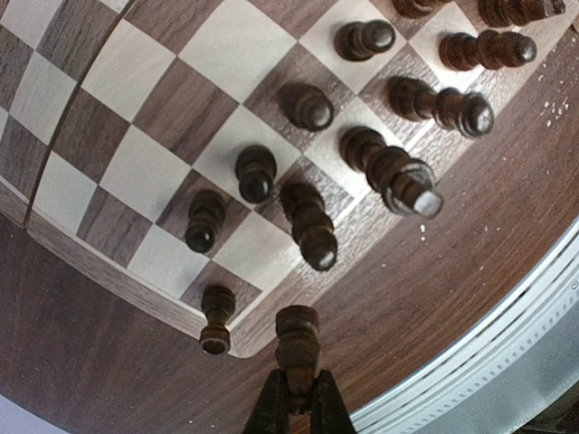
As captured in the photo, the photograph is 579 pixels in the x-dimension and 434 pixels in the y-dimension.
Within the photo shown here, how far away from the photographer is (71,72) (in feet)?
0.278

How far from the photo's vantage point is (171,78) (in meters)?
0.094

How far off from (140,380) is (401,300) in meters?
0.214

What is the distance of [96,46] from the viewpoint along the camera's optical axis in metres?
0.082

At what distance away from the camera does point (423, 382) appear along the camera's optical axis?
25.1 cm

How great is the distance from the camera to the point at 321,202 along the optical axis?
0.115 m

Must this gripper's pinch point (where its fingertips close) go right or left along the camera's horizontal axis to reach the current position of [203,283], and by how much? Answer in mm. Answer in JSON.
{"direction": "left", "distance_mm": 45}

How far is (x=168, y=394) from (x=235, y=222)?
0.635 feet

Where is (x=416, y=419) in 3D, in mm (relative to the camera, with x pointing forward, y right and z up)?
(292, 140, -229)

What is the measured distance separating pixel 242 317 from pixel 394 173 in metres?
0.110

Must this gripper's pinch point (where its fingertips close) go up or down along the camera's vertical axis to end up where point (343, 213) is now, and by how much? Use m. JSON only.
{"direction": "up", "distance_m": 0.058}

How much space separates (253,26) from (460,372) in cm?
32.0

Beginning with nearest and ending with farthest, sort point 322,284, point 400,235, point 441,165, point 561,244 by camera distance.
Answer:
point 441,165 → point 322,284 → point 400,235 → point 561,244

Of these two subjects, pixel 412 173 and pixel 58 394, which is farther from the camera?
pixel 58 394

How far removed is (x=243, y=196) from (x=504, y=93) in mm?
125

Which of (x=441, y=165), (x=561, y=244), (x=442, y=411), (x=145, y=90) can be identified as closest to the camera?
(x=145, y=90)

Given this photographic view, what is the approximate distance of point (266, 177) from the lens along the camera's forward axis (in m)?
0.091

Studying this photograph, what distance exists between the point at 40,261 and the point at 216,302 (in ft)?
0.427

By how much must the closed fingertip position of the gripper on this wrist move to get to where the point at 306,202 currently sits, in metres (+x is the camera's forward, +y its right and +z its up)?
(0.018, 0.002, 0.062)

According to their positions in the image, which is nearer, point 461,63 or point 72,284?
point 461,63

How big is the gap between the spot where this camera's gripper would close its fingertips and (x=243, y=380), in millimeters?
146

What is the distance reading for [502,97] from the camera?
0.363ft

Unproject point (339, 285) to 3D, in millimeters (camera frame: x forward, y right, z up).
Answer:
(179, 25, -35)

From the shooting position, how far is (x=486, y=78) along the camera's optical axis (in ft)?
0.347

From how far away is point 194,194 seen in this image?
116 mm

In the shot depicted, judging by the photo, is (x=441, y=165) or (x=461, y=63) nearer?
(x=461, y=63)

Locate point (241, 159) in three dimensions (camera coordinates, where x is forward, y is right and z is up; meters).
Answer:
(0.106, -0.020, 0.024)
